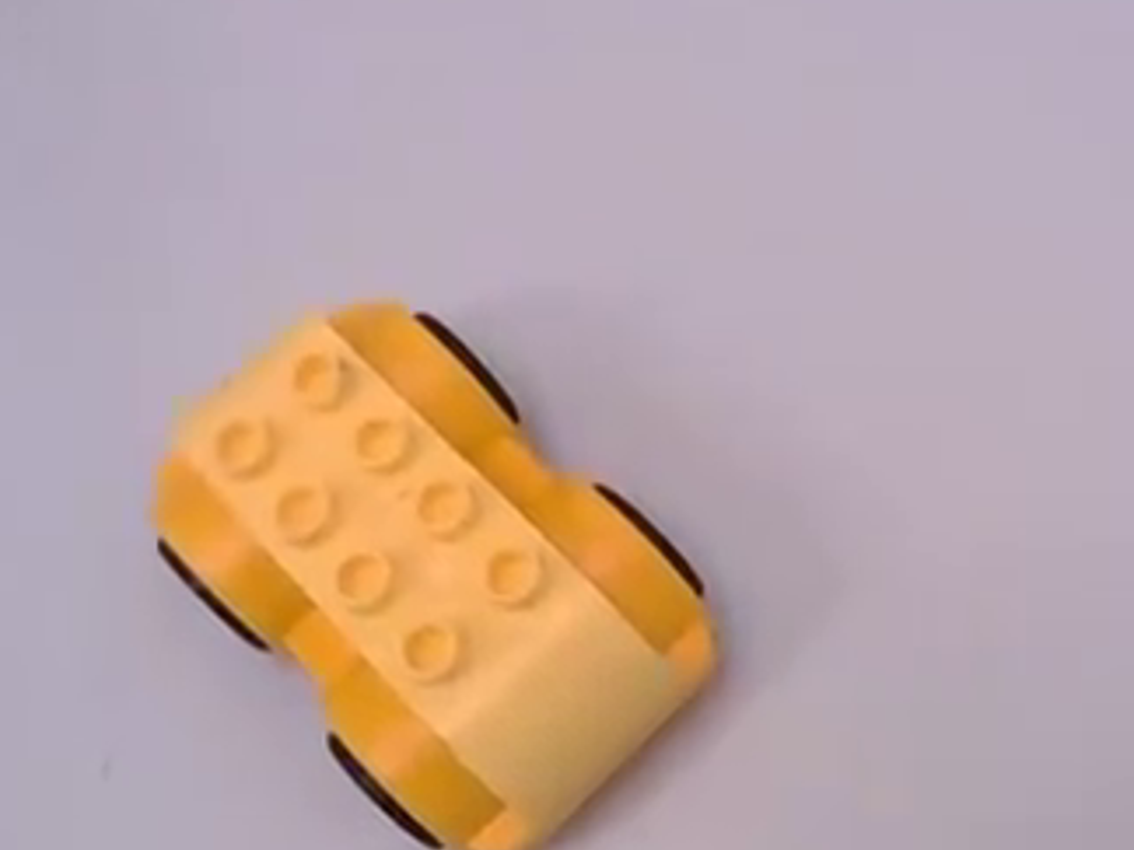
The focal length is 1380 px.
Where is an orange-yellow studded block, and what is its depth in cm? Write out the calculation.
Location: (491, 624)
Endpoints: (233, 383), (619, 769)
Size in the image = √((619 − 233)² + (769 − 383)²) = 546 px
True size ≈ 8.8 cm
Depth = focal length × true size ÷ size in the image = 1380 × 8.8 ÷ 546 = 22.2 cm
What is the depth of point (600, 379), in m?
0.26
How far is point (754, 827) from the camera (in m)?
0.23
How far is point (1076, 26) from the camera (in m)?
0.28
